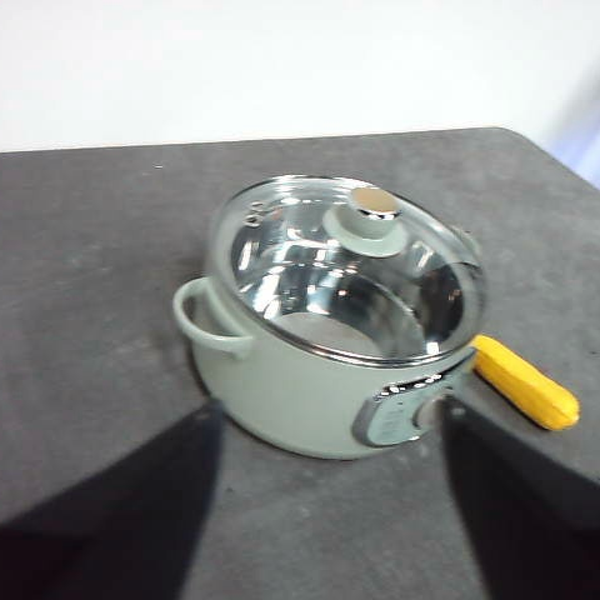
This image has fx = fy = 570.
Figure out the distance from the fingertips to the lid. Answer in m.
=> around 0.445 m
